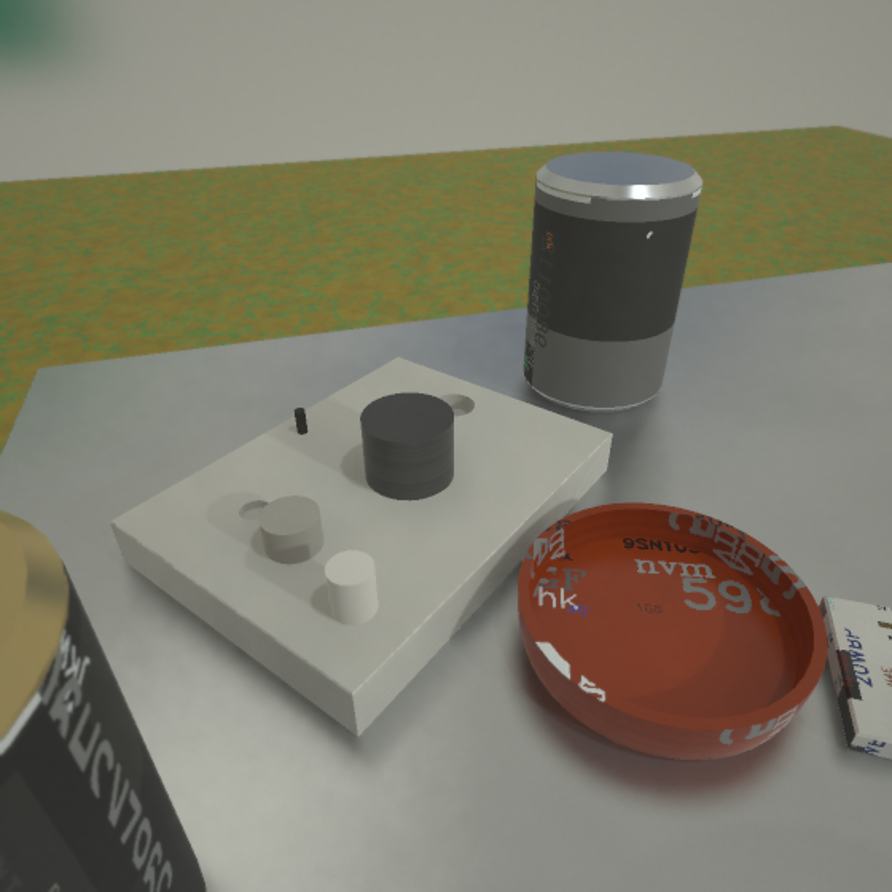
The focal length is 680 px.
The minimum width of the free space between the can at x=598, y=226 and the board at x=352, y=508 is 3 cm.
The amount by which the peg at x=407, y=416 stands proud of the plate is 3 cm.
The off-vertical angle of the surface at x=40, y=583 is 45 degrees.
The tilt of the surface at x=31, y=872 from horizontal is 90 degrees.
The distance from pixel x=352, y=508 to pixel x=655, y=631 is 11 cm.
